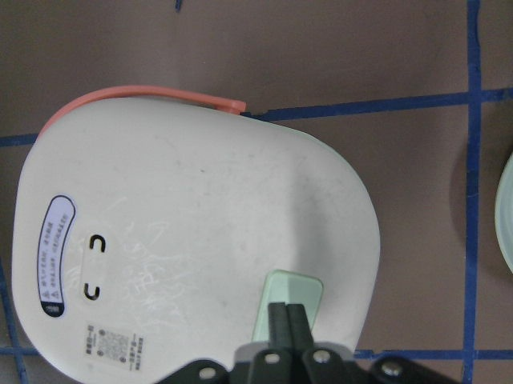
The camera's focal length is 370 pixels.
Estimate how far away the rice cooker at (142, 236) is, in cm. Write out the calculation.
Real size: about 17.8 cm
Edge pixels: (13, 236), (379, 236)
Apparent size = 379 - 13 = 366 px
Depth = focal length * real size / apparent size = 370 * 17.8 / 366 = 18.0 cm
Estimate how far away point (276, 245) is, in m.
0.163
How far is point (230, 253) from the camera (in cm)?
16.6
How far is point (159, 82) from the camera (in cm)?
34.5
